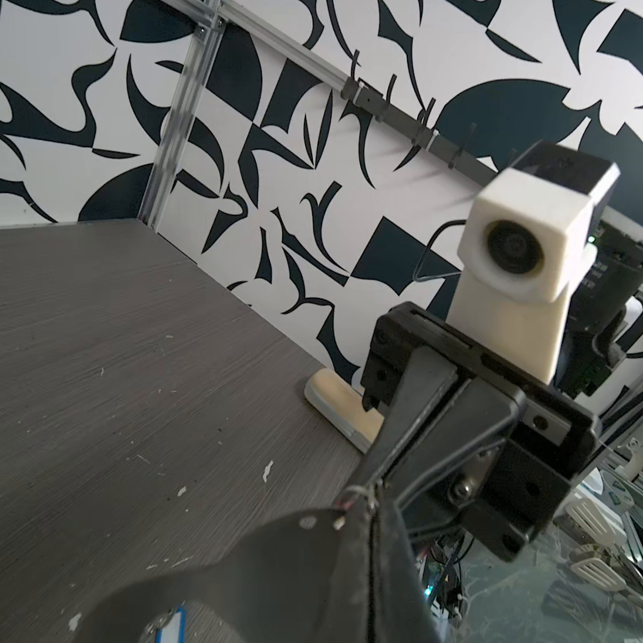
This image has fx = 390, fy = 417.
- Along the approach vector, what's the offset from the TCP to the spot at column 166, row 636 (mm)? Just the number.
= 123
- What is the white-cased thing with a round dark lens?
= A camera
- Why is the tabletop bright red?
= The tabletop isn't red; it's a dark greyish brown.
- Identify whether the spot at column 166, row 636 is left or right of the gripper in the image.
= left
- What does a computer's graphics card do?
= It processes and renders images for display on a screen.
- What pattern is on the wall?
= Dark abstract curved shapes on white
